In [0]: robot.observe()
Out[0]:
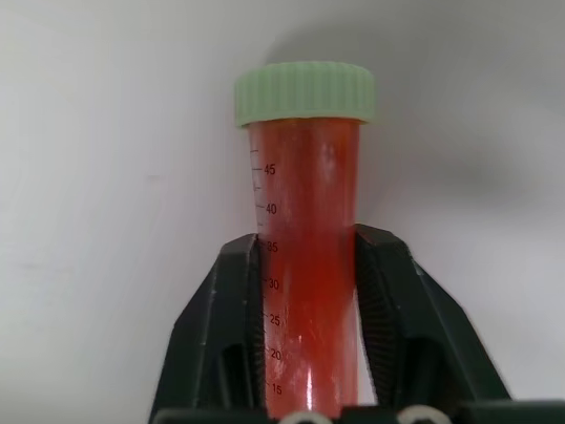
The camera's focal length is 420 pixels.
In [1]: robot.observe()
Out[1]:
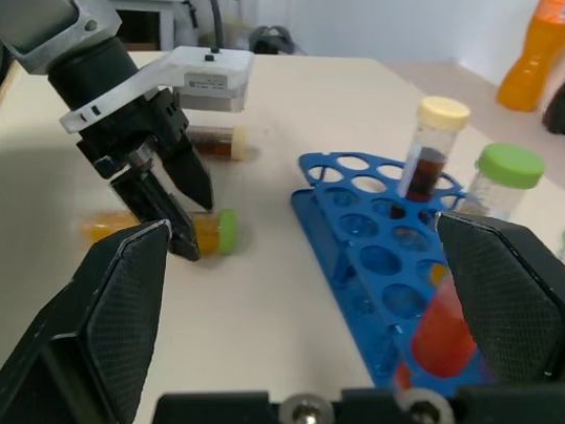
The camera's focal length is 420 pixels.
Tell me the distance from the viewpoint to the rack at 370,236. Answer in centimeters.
~28.6cm

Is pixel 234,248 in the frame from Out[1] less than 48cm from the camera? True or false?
true

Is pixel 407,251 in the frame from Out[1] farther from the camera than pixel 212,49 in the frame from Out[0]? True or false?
true

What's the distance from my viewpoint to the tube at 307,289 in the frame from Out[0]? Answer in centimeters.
~9.2cm

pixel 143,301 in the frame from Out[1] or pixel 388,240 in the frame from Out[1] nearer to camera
pixel 143,301 in the frame from Out[1]

